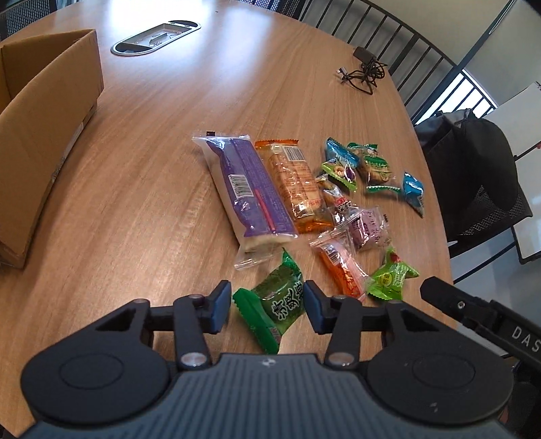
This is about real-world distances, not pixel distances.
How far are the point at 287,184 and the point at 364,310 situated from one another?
0.15 metres

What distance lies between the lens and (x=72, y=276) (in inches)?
5.60

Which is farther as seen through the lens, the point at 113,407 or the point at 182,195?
the point at 182,195

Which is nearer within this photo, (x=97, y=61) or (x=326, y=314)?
(x=326, y=314)

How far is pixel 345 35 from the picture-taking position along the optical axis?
4.085 feet

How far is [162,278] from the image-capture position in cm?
16.9

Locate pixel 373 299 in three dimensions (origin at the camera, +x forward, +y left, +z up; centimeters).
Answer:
(22.1, -10.1, -6.8)

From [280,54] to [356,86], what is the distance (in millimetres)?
181

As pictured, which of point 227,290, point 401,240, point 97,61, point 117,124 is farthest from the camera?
point 401,240

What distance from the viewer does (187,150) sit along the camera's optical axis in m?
0.23

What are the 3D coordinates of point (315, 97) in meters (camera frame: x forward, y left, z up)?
(0.380, -0.080, 0.219)

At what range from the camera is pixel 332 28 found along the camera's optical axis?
1229mm

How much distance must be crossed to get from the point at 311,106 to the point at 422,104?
1694mm

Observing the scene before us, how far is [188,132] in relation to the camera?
24.6 cm

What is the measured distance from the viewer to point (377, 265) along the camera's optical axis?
0.24m

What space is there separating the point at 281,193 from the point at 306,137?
0.12 metres

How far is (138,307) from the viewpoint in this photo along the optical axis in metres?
0.09

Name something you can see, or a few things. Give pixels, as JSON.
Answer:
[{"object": "whiteboard", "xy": [521, 111]}, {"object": "inset cable-port cover", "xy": [155, 37]}]
